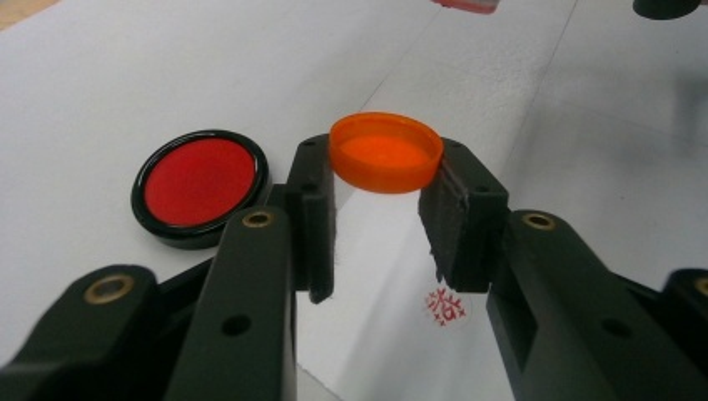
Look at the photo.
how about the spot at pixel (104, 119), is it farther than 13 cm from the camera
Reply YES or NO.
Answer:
YES
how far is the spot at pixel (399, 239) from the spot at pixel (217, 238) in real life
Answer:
It's about 9 cm.
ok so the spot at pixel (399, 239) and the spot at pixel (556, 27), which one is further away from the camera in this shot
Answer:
The spot at pixel (556, 27) is the farther one.
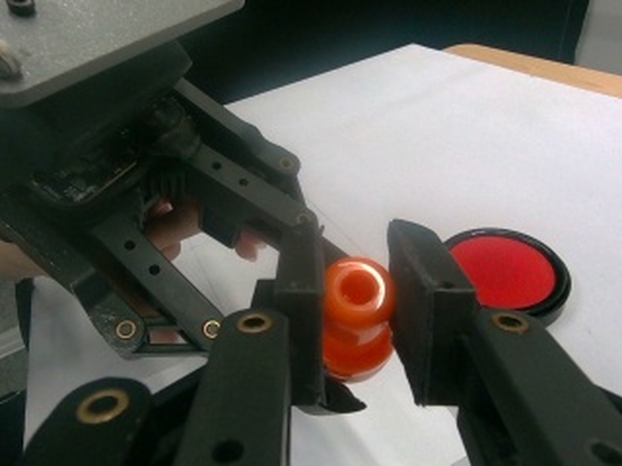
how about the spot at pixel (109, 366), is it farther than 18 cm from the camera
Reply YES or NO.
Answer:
YES
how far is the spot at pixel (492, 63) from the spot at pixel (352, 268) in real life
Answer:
It's about 53 cm.
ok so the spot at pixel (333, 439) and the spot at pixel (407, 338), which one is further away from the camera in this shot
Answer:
The spot at pixel (333, 439) is the farther one.
